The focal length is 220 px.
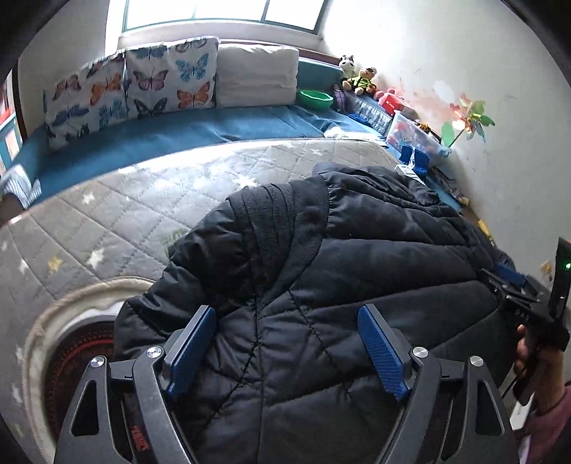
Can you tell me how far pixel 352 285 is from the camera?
151 mm

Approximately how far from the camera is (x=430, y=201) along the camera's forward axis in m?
0.293

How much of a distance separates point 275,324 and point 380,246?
0.352 feet

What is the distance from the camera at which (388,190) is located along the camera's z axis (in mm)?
251

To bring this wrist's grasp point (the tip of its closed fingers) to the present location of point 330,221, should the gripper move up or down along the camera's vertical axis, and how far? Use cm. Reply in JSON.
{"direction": "up", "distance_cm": 5.7}

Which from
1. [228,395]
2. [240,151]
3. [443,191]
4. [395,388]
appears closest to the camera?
[395,388]

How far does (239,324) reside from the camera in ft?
0.469

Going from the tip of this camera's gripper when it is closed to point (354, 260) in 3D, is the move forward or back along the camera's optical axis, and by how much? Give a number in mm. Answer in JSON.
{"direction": "forward", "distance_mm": 29}

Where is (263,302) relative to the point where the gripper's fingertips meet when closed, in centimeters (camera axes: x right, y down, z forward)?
(-1.6, 0.4, 2.2)

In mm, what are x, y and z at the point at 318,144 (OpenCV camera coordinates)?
(81, -260, 506)

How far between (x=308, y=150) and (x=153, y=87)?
1.303m

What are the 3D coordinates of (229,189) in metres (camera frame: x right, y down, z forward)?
(-0.094, -0.095, 0.343)

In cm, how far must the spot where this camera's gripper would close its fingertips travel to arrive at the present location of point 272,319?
1.9

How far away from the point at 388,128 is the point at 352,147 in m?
1.811

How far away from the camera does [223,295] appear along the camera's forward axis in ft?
0.516

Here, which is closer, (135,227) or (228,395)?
(228,395)

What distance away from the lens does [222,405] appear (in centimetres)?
10.5

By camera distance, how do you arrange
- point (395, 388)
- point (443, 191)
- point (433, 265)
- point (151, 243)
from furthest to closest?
point (443, 191)
point (151, 243)
point (433, 265)
point (395, 388)

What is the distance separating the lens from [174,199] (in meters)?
0.308

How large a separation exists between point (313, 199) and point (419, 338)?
14.9cm

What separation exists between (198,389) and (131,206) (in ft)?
0.984

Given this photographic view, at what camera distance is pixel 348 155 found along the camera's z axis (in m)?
0.504

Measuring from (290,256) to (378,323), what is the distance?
86 millimetres

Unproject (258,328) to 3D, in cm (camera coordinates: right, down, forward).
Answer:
(-1.9, 5.4, 13.8)

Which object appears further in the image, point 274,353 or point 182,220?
point 182,220

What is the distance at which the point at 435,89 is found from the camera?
4.394 feet

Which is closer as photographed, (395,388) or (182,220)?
(395,388)
